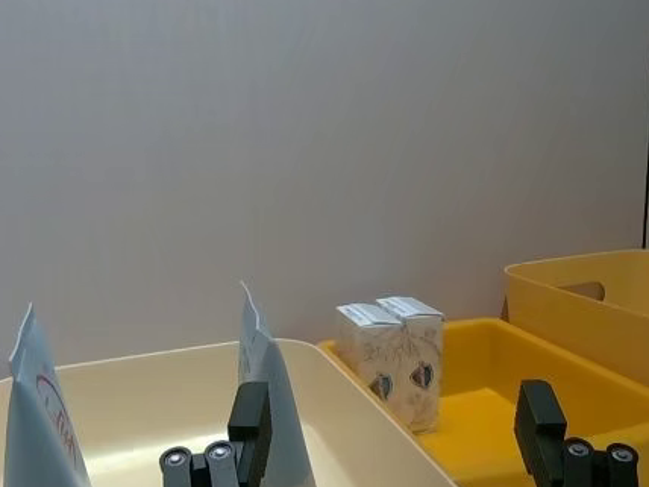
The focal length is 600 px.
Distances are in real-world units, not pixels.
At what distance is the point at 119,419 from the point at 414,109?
1.135 feet

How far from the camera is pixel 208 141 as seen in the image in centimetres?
46.8

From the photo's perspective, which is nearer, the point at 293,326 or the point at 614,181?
the point at 293,326

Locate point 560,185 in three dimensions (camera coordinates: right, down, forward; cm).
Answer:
(22.9, -5.6, 56.9)

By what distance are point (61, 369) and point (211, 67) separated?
0.250m

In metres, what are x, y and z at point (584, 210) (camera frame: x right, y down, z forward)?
(0.260, -0.034, 0.580)

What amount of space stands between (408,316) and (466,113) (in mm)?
197

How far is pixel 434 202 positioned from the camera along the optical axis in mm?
531

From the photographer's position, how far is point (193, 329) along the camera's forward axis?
0.484 meters

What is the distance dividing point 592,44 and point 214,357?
445 millimetres

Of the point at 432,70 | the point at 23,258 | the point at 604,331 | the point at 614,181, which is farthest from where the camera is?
the point at 614,181

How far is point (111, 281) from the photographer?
0.462 metres

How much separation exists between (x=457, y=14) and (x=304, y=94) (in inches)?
5.98

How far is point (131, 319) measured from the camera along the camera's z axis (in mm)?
469

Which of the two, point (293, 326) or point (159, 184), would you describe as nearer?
point (159, 184)

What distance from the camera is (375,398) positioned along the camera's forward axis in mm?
373

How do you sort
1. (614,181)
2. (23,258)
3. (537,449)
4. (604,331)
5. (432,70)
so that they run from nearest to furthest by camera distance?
(537,449), (604,331), (23,258), (432,70), (614,181)

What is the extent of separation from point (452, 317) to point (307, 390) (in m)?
0.164

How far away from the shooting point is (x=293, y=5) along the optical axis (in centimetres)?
47.2

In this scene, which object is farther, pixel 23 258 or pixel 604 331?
pixel 23 258

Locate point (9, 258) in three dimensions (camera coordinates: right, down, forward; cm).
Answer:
(-22.2, 1.2, 44.0)

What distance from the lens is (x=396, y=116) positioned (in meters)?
0.509

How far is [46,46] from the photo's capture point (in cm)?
42.9
